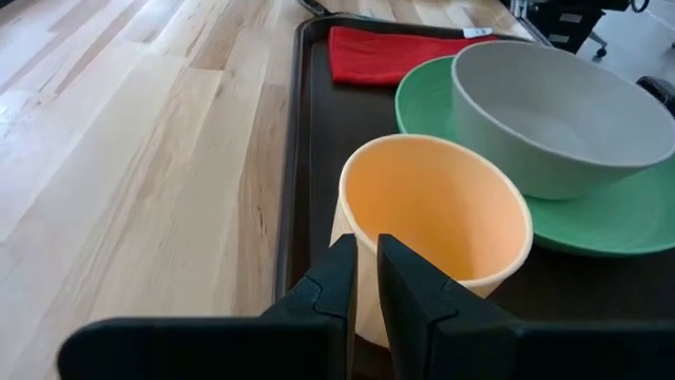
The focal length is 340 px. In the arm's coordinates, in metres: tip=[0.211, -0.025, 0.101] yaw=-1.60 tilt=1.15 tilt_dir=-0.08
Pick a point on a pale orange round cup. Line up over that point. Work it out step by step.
Pale orange round cup: at (425, 193)
Where the gripper would land: (338, 370)
Error right in the picture ≈ 0.043 m
Error up in the picture ≈ 0.073 m
Picture right, in the arm's axes = (cos(yaw), sin(yaw)) = (cos(-1.60), sin(-1.60)) = (-0.029, -1.000)
Picture up, in the arm's axes = (-sin(yaw), cos(yaw)) = (1.000, -0.029)
Move = error right × picture right + error up × picture up = 0.043 × (-0.029, -1.000) + 0.073 × (1.000, -0.029) = (0.072, -0.045) m
Target = tip + move = (0.211, -0.025) + (0.072, -0.045) = (0.283, -0.070) m
Distance to move = √(0.072² + (-0.045)²) = 0.085 m
Lined up before the move (within 0.02 m)? 0.085 ≥ 0.02, so no
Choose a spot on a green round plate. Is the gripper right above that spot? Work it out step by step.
Green round plate: at (615, 223)
Where the gripper would land: (338, 370)
Error right in the picture ≈ 0.213 m
Error up in the picture ≈ 0.106 m
Picture right, in the arm's axes = (cos(yaw), sin(yaw)) = (cos(-1.60), sin(-1.60)) = (-0.029, -1.000)
Picture up, in the arm's axes = (-sin(yaw), cos(yaw)) = (1.000, -0.029)
Move = error right × picture right + error up × picture up = 0.213 × (-0.029, -1.000) + 0.106 × (1.000, -0.029) = (0.100, -0.216) m
Target = tip + move = (0.211, -0.025) + (0.100, -0.216) = (0.311, -0.241) m
Distance to move = √(0.100² + (-0.216)²) = 0.238 m
Lined up (within 0.02 m)? 0.238 ≥ 0.02, so no
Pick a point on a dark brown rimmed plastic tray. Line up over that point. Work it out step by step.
Dark brown rimmed plastic tray: at (565, 286)
Where the gripper would land: (338, 370)
Error right in the picture ≈ 0.159 m
Error up in the picture ≈ 0.060 m
Picture right, in the arm's axes = (cos(yaw), sin(yaw)) = (cos(-1.60), sin(-1.60)) = (-0.029, -1.000)
Picture up, in the arm's axes = (-sin(yaw), cos(yaw)) = (1.000, -0.029)
Move = error right × picture right + error up × picture up = 0.159 × (-0.029, -1.000) + 0.060 × (1.000, -0.029) = (0.055, -0.161) m
Target = tip + move = (0.211, -0.025) + (0.055, -0.161) = (0.266, -0.186) m
Distance to move = √(0.055² + (-0.161)²) = 0.170 m
Lined up before the move (within 0.02 m)? 0.170 ≥ 0.02, so no
